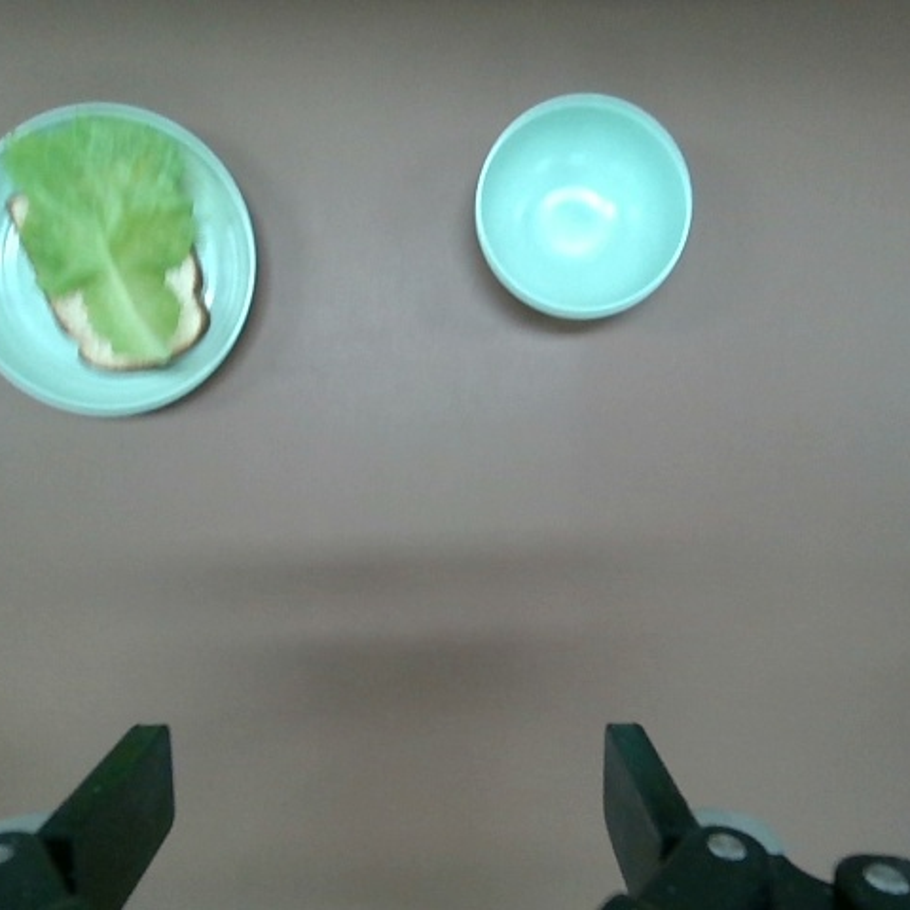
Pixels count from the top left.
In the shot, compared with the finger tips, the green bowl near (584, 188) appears higher.
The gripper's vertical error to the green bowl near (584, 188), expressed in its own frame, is 21.8 centimeters up.
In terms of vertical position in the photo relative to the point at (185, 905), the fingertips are further up.
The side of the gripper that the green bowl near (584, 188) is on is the right.
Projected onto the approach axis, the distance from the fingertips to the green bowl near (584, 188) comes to 35.3 centimeters.
